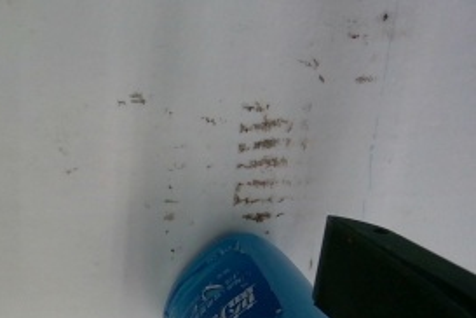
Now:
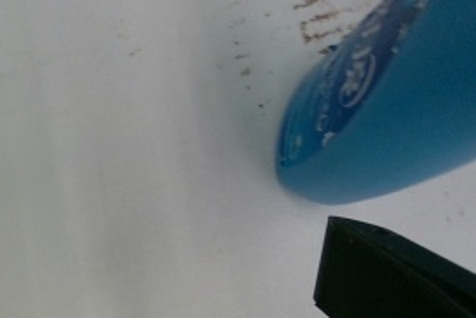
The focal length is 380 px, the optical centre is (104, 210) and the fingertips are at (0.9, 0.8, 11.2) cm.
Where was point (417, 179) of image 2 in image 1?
out of view
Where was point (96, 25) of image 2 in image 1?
[40, 132]
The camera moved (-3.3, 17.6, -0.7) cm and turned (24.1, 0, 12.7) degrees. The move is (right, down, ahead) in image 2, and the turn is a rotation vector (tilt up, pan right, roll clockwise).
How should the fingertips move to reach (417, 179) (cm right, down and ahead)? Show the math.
In image 1: out of view, so can't triangulate
Estimated depth ≈ 14.5 cm
Right of the camera ≈ 12.1 cm
Down from the camera ≈ -1.2 cm
Offset = (right, down, depth) - fingertips = (12.1, -1.2, 14.5) - (0.9, 0.8, 11.2) = (11.2, -2.0, 3.3) cm
Would closing now pinch that exact spot? no
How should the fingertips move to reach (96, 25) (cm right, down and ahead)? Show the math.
In image 1: (40, 132)
Lens distortion: small
With the camera's turn undone = (40, 132) rotated by (-24.1, 0, -12.7) degrees = (42, 309)
Shift in y = 309 - 25 = 284 px
Pixels from centre = 309 - 210 = 99 px
Depth = (focal length * move down - pixels from centre * move ahead) / shift = (380 * 17.6 - 99 * (-0.7)) / 284 = (6688 - (-69.3)) / 284 = 6757.3 / 284 = 23.8 cm
Right of the camera = (x - centre x) * depth / focal length = (96 - 104) * 23.8 / 380 = -0.5 cm
Down from the camera = (y - centre y) * depth / focal length = (25 - 210) * 23.8 / 380 = -11.6 cm
Offset = (right, down, depth) - fingertips = (-0.5, -11.6, 23.8) - (0.9, 0.8, 11.2) = (-1.4, -12.4, 12.6) cm
Would closing now pinch that exact spot? no
